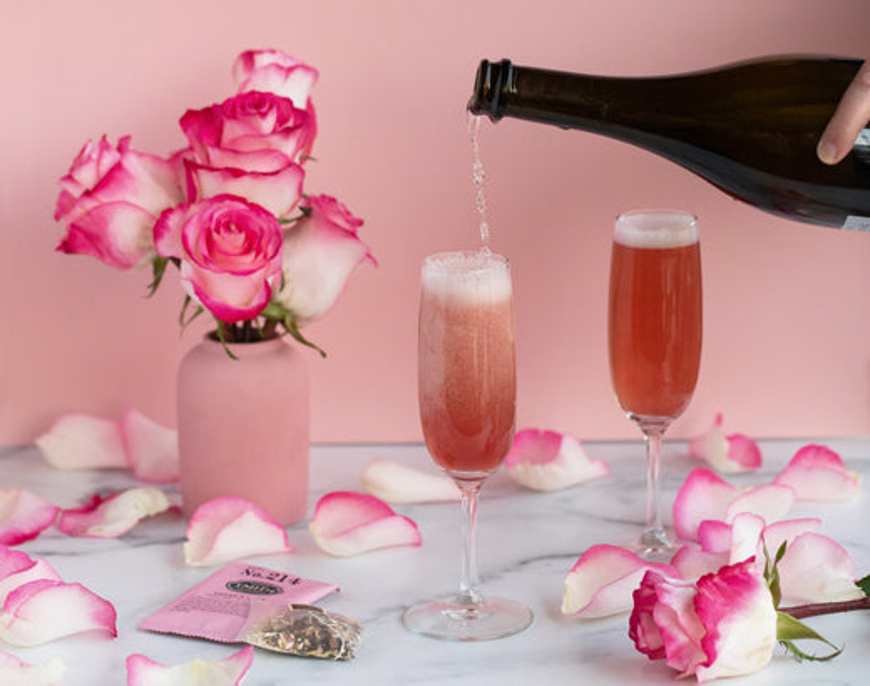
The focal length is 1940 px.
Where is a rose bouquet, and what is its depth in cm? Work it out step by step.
Location: (223, 208)
Endpoints: (62, 181), (357, 231)
Apparent size = √((357 − 62)² + (231 − 181)²) = 299 px
Physical size ≈ 17.6 cm
Distance from the camera = focal length × physical size ÷ apparent size = 1940 × 17.6 ÷ 299 = 114.2 cm
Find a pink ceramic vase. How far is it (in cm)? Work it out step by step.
Location: (245, 425)
Endpoints: (233, 345), (280, 522)
Apparent size = √((280 − 233)² + (522 − 345)²) = 183 px
Physical size ≈ 11.2 cm
Distance from the camera = focal length × physical size ÷ apparent size = 1940 × 11.2 ÷ 183 = 118.7 cm
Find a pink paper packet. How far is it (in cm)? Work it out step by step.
Location: (235, 603)
Endpoints: (139, 626), (337, 586)
Apparent size = √((337 − 139)² + (626 − 586)²) = 202 px
Physical size ≈ 11.0 cm
Distance from the camera = focal length × physical size ÷ apparent size = 1940 × 11.0 ÷ 202 = 105.6 cm
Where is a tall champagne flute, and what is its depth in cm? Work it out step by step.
Location: (465, 420)
Endpoints: (465, 253), (469, 638)
Apparent size = √((469 − 465)² + (638 − 253)²) = 385 px
Physical size ≈ 20.6 cm
Distance from the camera = focal length × physical size ÷ apparent size = 1940 × 20.6 ÷ 385 = 103.8 cm
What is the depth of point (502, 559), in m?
1.140
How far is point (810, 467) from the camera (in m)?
1.228
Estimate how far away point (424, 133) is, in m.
1.300
